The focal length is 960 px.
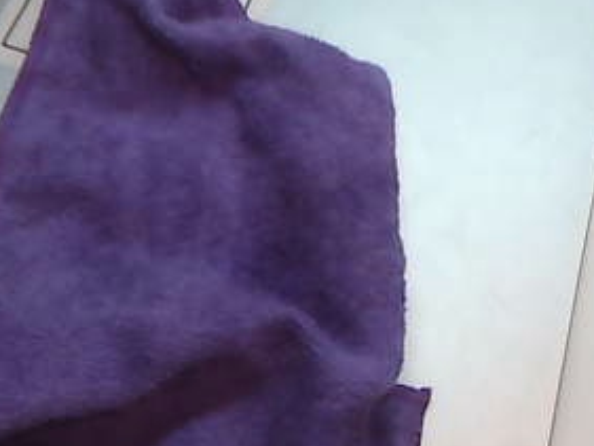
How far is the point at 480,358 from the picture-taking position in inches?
12.22

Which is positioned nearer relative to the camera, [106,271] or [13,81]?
[106,271]

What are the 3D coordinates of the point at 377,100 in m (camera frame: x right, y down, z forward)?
(0.027, -0.041, 0.317)

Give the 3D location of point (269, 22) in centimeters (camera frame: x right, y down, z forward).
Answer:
(-1.1, -7.6, 36.3)

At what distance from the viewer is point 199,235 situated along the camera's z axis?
1.015 feet

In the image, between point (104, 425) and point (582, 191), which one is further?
point (582, 191)

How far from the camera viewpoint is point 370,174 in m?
0.303

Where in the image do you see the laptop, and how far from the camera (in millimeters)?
(504,168), 335 millimeters

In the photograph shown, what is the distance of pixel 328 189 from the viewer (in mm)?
299

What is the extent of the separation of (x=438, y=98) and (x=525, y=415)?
11.6cm

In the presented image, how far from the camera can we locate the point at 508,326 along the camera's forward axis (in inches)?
12.36

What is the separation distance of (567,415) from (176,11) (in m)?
0.192

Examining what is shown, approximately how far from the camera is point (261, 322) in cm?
26.8

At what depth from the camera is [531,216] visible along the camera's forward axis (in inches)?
12.91

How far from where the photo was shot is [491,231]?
0.326 m

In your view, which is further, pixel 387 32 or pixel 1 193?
pixel 387 32

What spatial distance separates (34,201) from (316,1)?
0.129 meters

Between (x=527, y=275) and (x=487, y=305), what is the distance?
18mm
